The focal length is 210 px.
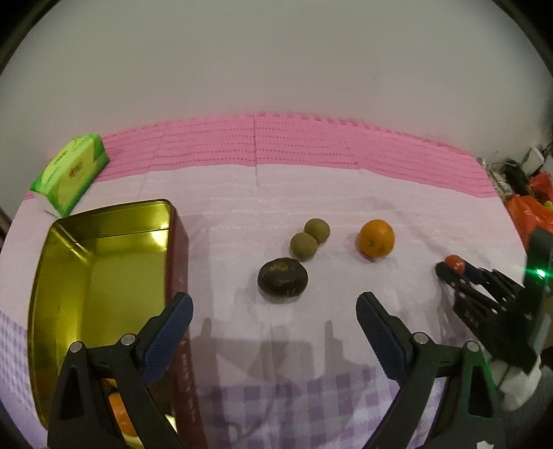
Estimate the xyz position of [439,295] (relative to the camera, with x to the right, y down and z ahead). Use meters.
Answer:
(0.189, 0.071, 0.186)

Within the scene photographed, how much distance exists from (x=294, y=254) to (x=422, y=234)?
178mm

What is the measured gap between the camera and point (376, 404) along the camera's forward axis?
0.415 ft

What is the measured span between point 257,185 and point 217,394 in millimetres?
222

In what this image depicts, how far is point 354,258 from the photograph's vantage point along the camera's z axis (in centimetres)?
20.7

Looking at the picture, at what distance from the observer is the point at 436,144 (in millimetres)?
373

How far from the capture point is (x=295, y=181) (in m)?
0.26

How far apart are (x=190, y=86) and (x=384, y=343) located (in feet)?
1.35

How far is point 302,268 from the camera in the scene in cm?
17.1

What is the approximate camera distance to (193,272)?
0.611 ft

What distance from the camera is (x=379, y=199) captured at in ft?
0.81

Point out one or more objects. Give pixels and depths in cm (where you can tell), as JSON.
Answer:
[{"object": "open tin", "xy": [104, 276], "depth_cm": 16.9}, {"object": "green tissue pack", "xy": [71, 173]}, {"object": "orange", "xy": [376, 238], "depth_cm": 18.7}, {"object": "orange-coloured fruit", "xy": [119, 413]}, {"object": "bench", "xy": [346, 193], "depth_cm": 25.1}]

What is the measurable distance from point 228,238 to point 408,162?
33.9 centimetres

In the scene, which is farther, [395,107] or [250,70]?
[395,107]

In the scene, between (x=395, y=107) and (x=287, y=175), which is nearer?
(x=287, y=175)

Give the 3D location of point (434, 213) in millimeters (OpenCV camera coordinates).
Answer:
(243, -32, 257)

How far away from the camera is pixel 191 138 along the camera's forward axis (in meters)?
0.30

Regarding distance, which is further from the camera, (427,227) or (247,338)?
(427,227)
